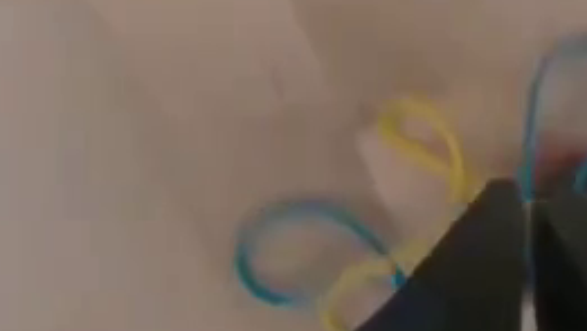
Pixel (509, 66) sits 189 millimeters from the camera.
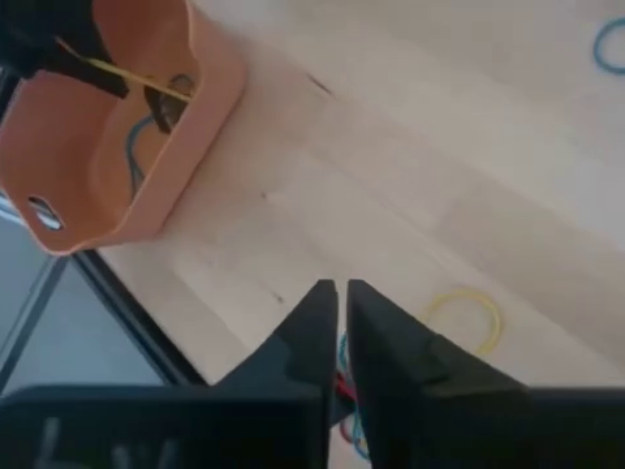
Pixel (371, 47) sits 280 millimeters from the camera.
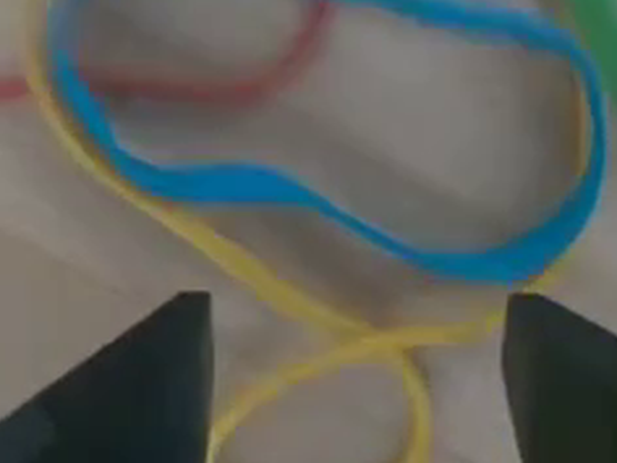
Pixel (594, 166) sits 114 millimeters from the camera.
